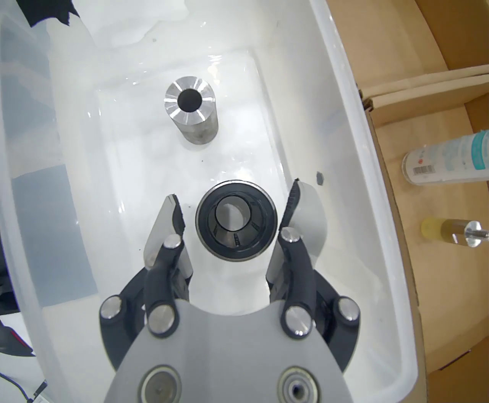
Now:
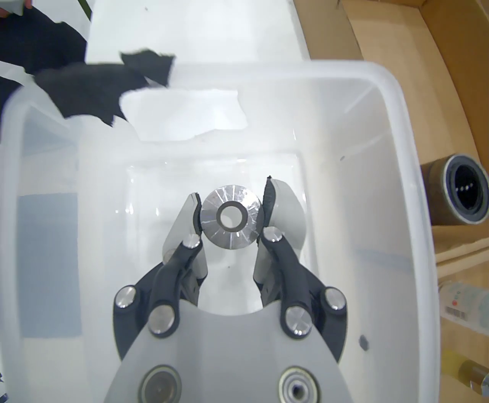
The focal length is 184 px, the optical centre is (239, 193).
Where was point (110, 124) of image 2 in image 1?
[68, 23]
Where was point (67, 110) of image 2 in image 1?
[33, 16]
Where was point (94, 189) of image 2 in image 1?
[69, 113]
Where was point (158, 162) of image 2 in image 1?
[121, 79]
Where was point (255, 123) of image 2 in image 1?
[193, 7]
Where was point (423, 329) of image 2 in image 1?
[351, 115]
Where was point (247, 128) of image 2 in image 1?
[188, 14]
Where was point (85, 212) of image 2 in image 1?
[65, 134]
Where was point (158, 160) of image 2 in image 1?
[121, 77]
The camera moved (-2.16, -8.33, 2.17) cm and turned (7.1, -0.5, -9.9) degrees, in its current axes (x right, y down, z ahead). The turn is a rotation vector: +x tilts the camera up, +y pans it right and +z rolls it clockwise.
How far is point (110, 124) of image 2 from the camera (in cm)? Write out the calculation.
Same point in image 1: (68, 23)
Lens distortion: too large to triangulate
Depth ~ 11.0 cm
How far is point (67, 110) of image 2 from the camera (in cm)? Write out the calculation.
Same point in image 1: (33, 16)
Lens distortion: too large to triangulate
Depth ~ 9.6 cm
